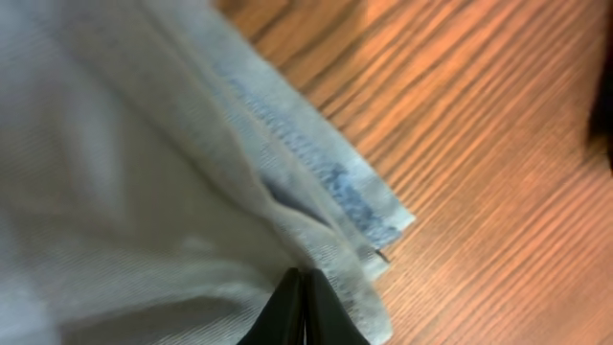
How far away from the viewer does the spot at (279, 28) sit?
About 7.8 cm.
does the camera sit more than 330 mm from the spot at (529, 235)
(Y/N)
N.
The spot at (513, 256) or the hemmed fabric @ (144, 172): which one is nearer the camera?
The hemmed fabric @ (144, 172).
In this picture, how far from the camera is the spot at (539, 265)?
About 17.2 cm.
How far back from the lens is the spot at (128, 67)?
About 7.0 cm.
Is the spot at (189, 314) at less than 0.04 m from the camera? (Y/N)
N.
